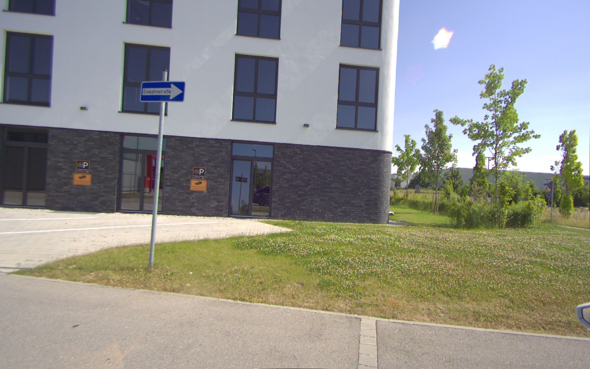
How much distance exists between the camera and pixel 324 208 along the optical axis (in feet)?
39.7

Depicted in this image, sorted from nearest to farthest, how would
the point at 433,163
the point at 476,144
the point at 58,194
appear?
the point at 58,194 → the point at 476,144 → the point at 433,163

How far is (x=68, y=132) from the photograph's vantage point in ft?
36.1

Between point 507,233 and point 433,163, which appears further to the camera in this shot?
point 433,163

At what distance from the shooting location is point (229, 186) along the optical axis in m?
12.0

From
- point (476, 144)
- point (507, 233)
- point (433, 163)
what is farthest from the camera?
point (433, 163)

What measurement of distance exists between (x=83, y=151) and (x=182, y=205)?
13.1 ft

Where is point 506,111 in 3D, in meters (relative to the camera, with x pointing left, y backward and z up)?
(-9.07, -13.12, 3.12)

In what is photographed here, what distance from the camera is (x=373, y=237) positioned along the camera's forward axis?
7752mm

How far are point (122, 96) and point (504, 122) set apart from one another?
1515 cm

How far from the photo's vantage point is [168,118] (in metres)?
11.4

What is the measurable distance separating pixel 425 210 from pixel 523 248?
13346mm

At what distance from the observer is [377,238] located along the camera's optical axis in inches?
300

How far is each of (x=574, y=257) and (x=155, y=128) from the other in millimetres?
12572

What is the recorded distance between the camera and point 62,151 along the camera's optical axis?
36.0 feet

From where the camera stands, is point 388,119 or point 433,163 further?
point 433,163

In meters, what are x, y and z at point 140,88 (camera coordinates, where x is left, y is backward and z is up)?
(2.35, -4.54, 1.42)

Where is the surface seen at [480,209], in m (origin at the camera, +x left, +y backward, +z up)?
(-7.16, -11.85, -0.87)

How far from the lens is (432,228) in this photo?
10.1 metres

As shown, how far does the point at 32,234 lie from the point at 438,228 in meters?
11.2

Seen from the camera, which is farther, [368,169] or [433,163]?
[433,163]

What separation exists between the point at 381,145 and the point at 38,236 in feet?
35.8

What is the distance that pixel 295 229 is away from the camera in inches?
334
